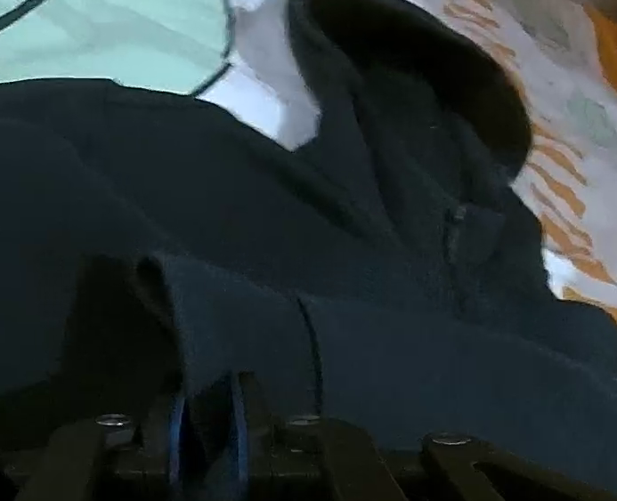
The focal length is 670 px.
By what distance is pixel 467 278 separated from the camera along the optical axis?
0.316 m

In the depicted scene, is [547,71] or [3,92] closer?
[3,92]

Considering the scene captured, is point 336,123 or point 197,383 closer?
point 197,383

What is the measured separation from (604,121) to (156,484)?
0.853 m

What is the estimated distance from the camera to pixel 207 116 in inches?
10.12

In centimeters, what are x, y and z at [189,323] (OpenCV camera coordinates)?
(-2.4, 1.5, 13.2)

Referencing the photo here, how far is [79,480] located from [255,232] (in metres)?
0.168

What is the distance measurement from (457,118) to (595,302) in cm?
16.4

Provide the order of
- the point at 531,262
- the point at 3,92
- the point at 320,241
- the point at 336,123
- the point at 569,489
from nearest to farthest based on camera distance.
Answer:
1. the point at 569,489
2. the point at 3,92
3. the point at 320,241
4. the point at 336,123
5. the point at 531,262

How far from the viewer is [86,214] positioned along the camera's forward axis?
169 millimetres

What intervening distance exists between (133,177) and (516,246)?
9.10 inches

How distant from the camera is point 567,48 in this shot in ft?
3.031

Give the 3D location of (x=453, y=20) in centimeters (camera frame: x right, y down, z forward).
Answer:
(16.2, -24.5, 67.5)

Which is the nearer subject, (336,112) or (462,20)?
(336,112)

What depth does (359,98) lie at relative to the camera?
0.323 m

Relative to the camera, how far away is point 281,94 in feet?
1.110

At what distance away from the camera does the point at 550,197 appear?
50.6 cm

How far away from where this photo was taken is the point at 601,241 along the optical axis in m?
0.534

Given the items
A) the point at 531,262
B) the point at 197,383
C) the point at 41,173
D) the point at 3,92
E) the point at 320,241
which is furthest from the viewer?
the point at 531,262

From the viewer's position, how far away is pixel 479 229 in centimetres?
33.4

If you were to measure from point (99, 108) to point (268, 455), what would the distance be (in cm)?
16.5

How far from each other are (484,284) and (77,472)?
0.273m

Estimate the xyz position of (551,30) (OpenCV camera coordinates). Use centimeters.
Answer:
(38.1, -33.0, 92.8)
